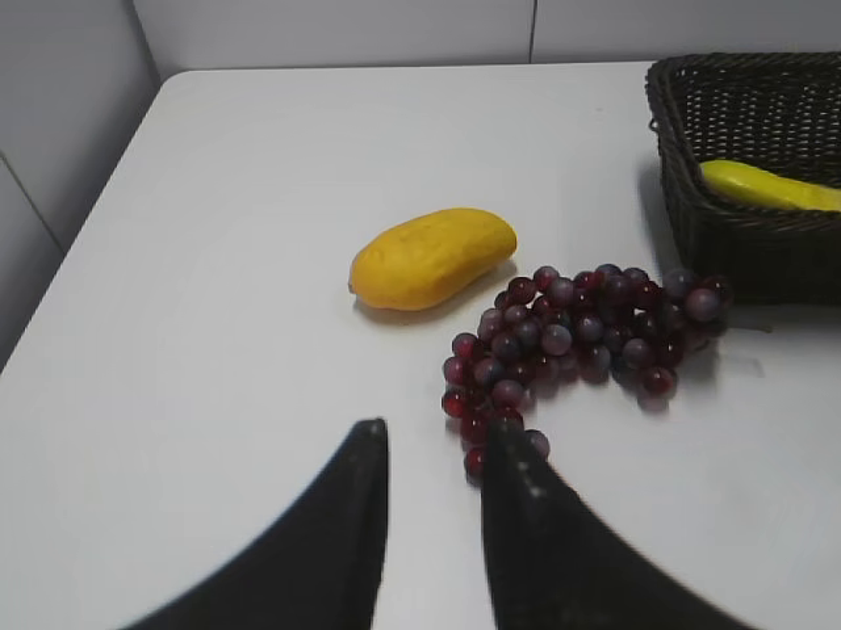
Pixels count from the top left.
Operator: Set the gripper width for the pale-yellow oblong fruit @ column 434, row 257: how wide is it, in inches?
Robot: Approximately 2.3 inches.
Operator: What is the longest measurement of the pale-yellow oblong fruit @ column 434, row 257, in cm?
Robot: Somewhere around 11.3 centimeters.
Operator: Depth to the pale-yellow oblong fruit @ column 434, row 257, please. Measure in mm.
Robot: The depth is 412 millimeters.
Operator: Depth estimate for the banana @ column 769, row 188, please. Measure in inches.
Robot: Its depth is about 18.2 inches.
